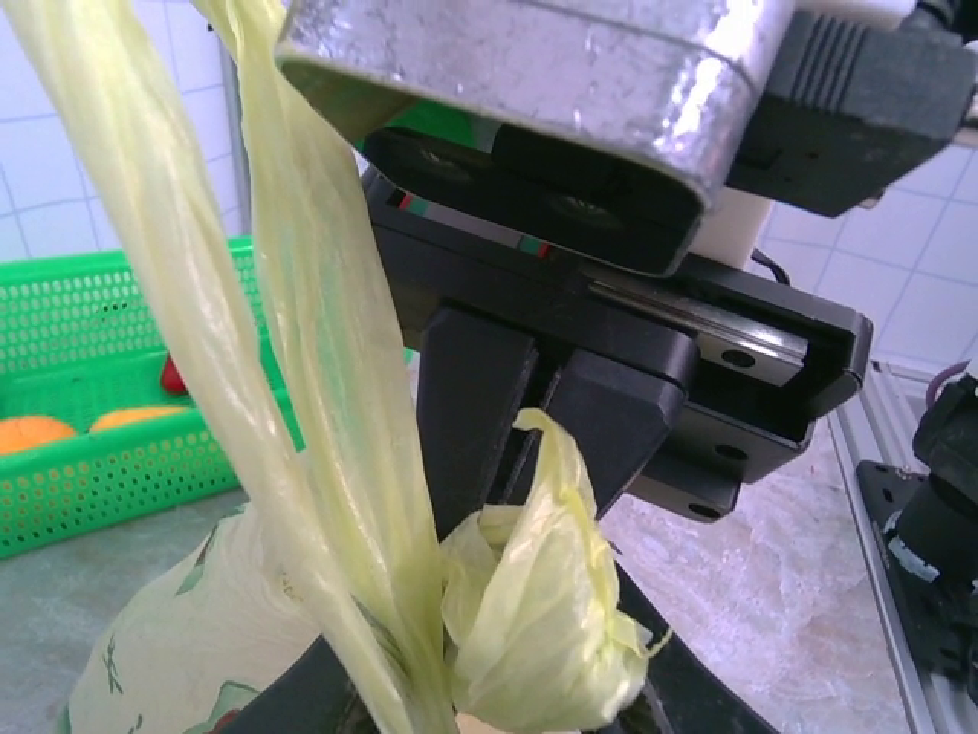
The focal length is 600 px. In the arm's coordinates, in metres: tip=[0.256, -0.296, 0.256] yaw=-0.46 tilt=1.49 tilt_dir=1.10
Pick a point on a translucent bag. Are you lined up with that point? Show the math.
Translucent bag: pixel (344, 508)
Spot straight below the gripper: (495, 576)
Error right in the image ≈ -0.022 m
Error up in the image ≈ -0.007 m (measured in the arm's xy plane; from this camera angle, the point appears above the landing spot)
Image right, in the arm's axes = (cos(yaw), sin(yaw)) = (cos(-0.46), sin(-0.46)) = (0.896, -0.444)
Image up, in the arm's axes = (-sin(yaw), cos(yaw)) = (0.444, 0.896)
Move = error right * image right + error up * image up = -0.022 * (0.896, -0.444) + (-0.007) * (0.444, 0.896) = (-0.023, 0.003) m
Target = tip + move = (0.256, -0.296) + (-0.023, 0.003) = (0.233, -0.293) m
Distance to move = sqrt((-0.023)^2 + 0.003^2) = 0.023 m
Lined up (within 0.02 m)? 0.023 >= 0.02, so no
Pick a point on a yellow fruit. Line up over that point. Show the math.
Yellow fruit: pixel (28, 431)
Spot straight below the gripper: (495, 576)
Error right in the image ≈ -0.268 m
Error up in the image ≈ 0.221 m
Image right, in the arm's axes = (cos(yaw), sin(yaw)) = (cos(-0.46), sin(-0.46)) = (0.896, -0.444)
Image up, in the arm's axes = (-sin(yaw), cos(yaw)) = (0.444, 0.896)
Move = error right * image right + error up * image up = -0.268 * (0.896, -0.444) + 0.221 * (0.444, 0.896) = (-0.142, 0.317) m
Target = tip + move = (0.256, -0.296) + (-0.142, 0.317) = (0.114, 0.021) m
Distance to move = sqrt((-0.142)^2 + 0.317^2) = 0.347 m
Lined up to begin with (within 0.02 m)? 0.347 >= 0.02, so no
